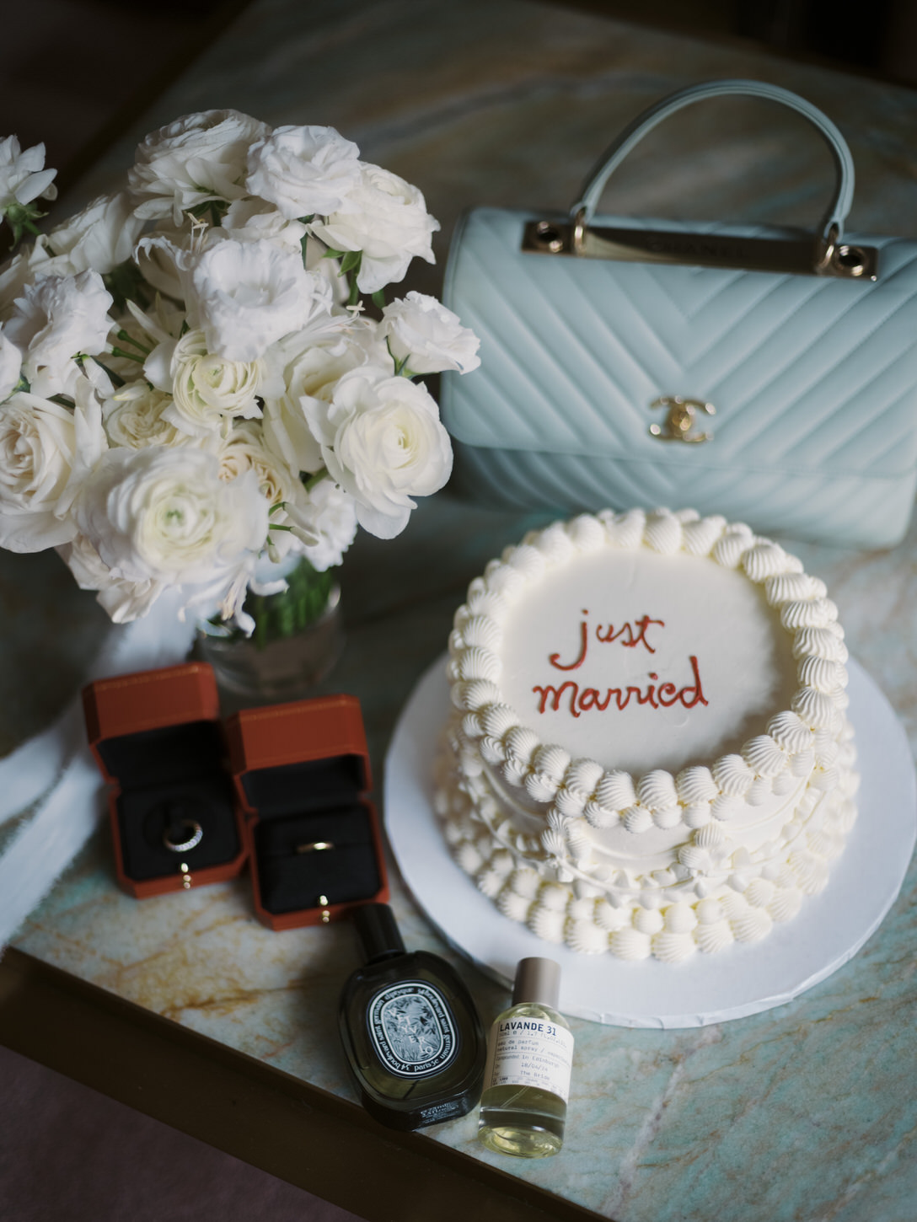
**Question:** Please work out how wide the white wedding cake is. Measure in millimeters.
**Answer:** I'd say 199 mm.

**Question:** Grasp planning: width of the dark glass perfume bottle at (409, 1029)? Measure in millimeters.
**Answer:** About 66 mm, judging by the image.

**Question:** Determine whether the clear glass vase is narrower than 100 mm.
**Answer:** Yes

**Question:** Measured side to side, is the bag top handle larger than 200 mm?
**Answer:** No

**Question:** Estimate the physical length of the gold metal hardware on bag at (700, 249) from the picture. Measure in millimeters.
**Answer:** Looks like 195 mm.

